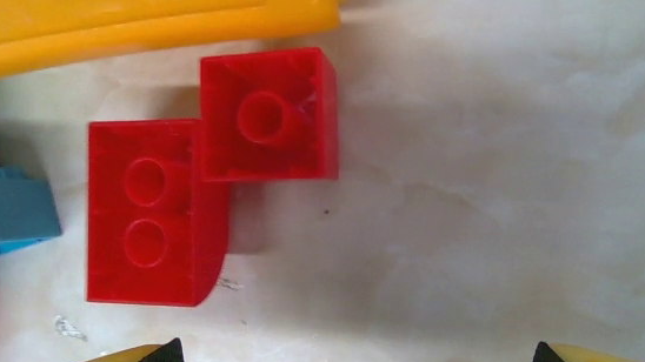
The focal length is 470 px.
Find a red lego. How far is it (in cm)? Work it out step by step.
Position in the image: (266, 102)
Edge pixels: (267, 53), (270, 179)
Span in the image = √((270 − 267)² + (179 − 53)²) = 126 px
Real span ≈ 3.1 cm
Distance = focal length × real span / span in the image = 470 × 3.1 / 126 = 11.6 cm
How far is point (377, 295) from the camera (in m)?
0.13
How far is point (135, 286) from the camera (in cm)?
12.0
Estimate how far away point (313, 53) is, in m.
0.11
